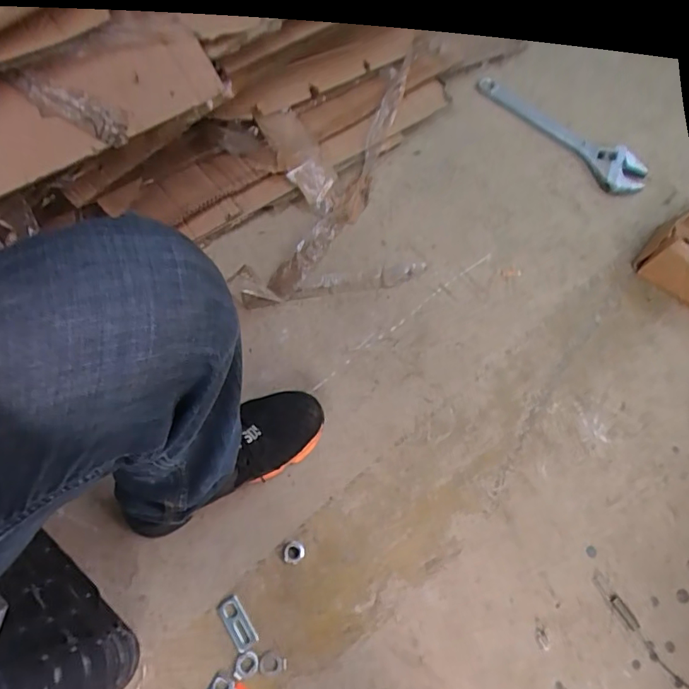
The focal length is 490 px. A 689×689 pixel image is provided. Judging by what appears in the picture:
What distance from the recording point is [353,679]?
1.874 feet

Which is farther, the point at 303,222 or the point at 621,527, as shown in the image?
the point at 303,222

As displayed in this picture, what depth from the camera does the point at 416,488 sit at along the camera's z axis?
25.95 inches

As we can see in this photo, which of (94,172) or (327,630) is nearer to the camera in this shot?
(327,630)

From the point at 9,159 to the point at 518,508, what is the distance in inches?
29.66

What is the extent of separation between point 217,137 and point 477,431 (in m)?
0.601

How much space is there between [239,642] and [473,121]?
920 millimetres

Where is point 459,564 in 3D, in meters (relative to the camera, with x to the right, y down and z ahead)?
(0.146, 0.280, 0.625)

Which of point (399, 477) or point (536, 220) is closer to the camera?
point (399, 477)

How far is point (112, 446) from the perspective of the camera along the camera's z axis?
0.248m

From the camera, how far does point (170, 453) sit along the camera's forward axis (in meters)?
0.346

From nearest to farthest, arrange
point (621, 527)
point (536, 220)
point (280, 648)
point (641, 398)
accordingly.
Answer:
point (280, 648), point (621, 527), point (641, 398), point (536, 220)

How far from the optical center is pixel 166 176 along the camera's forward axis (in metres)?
0.768

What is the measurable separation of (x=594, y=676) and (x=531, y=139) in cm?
84.3

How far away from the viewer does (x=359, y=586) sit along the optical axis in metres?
0.609

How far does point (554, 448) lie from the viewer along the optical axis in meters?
0.688

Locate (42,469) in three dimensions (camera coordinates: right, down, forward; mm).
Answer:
(-143, 59, 233)

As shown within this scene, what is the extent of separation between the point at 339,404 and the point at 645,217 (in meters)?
0.627

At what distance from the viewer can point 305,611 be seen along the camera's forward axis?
0.597 m

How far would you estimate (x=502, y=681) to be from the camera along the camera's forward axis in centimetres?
57.9

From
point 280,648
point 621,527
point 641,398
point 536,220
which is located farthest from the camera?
point 536,220

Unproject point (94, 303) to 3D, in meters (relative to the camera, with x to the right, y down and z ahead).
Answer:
(-0.107, -0.018, 0.210)

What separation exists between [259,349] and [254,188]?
0.274 metres
